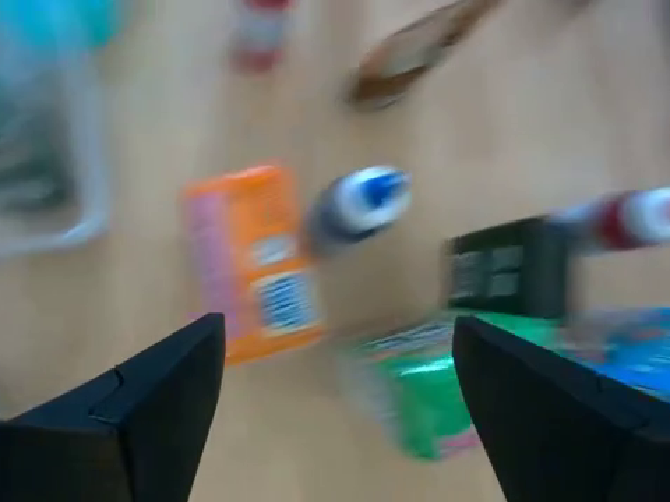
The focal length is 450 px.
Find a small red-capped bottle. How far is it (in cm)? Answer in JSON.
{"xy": [258, 42], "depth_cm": 27.5}
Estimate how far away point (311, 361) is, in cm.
29.0
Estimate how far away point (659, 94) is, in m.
0.370
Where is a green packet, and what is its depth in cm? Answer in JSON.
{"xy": [398, 371], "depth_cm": 17.8}
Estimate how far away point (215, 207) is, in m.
0.165
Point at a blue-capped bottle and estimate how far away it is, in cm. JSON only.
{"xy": [365, 201], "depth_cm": 20.4}
